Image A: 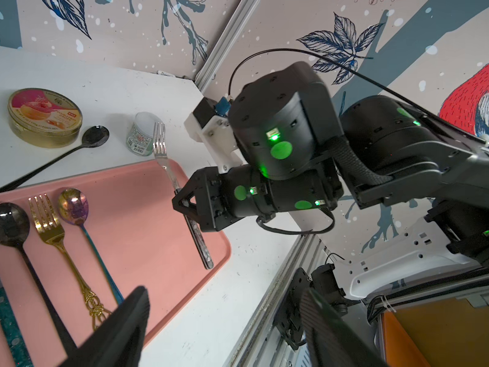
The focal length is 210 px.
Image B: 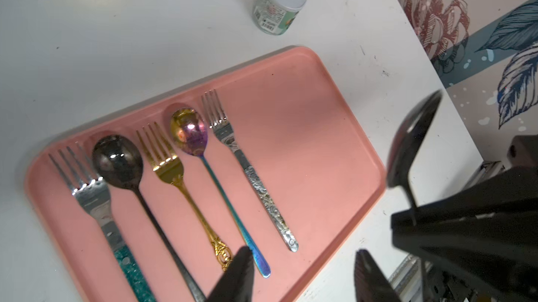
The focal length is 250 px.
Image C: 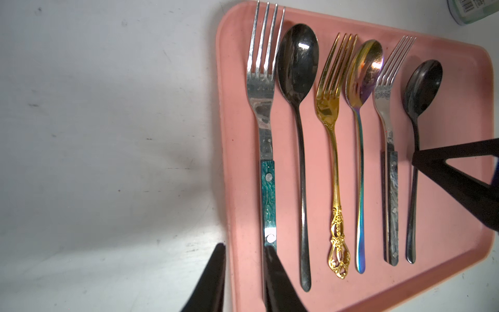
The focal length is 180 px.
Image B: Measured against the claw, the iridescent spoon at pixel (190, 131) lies left.
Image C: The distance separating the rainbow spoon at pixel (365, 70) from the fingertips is 175 mm.
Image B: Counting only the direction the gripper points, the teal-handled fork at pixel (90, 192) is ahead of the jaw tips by 123 mm.
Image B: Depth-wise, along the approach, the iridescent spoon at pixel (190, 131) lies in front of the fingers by 188 mm.
